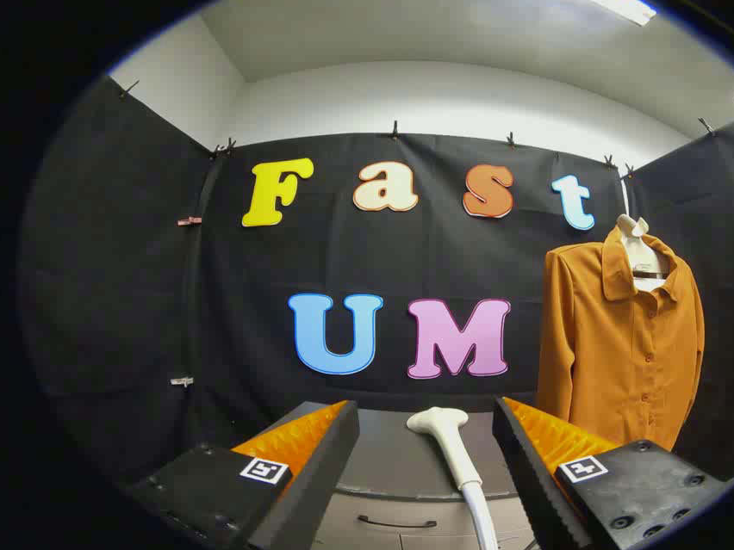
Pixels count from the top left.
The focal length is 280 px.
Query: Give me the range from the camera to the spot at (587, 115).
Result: Around 1004 millimetres
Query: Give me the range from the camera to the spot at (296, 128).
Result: Around 1150 millimetres
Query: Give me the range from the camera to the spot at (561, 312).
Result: Around 387 millimetres
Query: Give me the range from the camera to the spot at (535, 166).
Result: Around 967 millimetres
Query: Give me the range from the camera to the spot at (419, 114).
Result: Around 1098 millimetres
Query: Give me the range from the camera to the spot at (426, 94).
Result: Around 1130 millimetres
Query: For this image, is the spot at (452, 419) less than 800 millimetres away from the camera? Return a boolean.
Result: True
